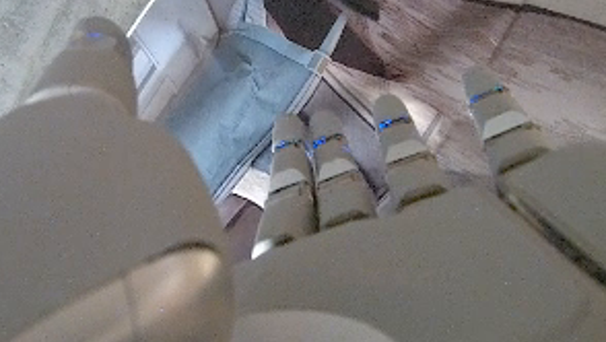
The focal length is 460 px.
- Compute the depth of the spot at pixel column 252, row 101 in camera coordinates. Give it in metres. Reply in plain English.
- From the viewpoint of this photo, the spot at pixel column 252, row 101 is 0.625 m away.
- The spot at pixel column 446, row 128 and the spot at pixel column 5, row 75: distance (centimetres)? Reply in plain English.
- A straight line from the spot at pixel column 446, row 128 to the spot at pixel column 5, row 75 would be 74.7 cm long.
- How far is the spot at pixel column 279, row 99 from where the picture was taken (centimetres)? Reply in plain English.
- The distance from the camera to the spot at pixel column 279, row 99 is 62.7 cm.
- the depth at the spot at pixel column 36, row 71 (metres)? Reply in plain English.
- Looking through the camera, the spot at pixel column 36, row 71 is about 0.804 m away.
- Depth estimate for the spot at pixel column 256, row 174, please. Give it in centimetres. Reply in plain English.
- The spot at pixel column 256, row 174 appears at a camera distance of 63.6 cm.
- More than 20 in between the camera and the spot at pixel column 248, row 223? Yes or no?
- Yes
